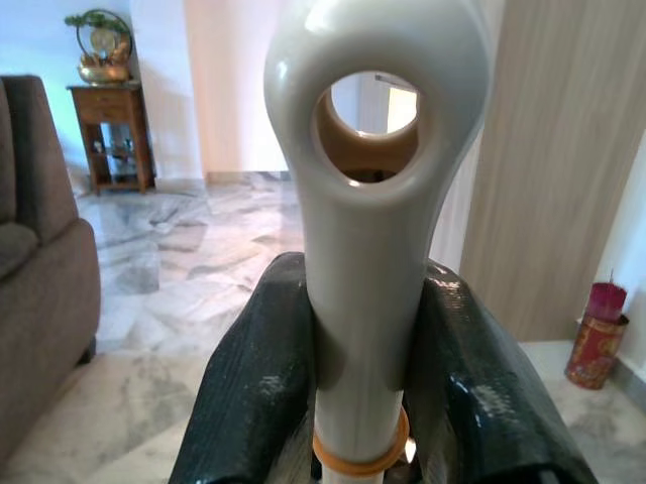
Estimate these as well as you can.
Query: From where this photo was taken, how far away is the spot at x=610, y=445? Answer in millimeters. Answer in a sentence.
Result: Measured from the camera, the spot at x=610, y=445 is 997 mm away.
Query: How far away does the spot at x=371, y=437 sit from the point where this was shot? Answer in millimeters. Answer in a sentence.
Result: Along the camera's viewing axis, the spot at x=371, y=437 is 93 mm out.
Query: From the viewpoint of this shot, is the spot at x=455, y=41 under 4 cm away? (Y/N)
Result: N
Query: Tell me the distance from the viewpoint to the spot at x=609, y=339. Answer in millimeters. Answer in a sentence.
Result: The camera sees the spot at x=609, y=339 at a depth of 1077 mm.
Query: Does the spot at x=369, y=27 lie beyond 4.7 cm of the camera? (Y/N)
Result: Y
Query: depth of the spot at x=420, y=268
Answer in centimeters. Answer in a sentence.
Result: From where the picture was taken, the spot at x=420, y=268 is about 7.1 cm away.
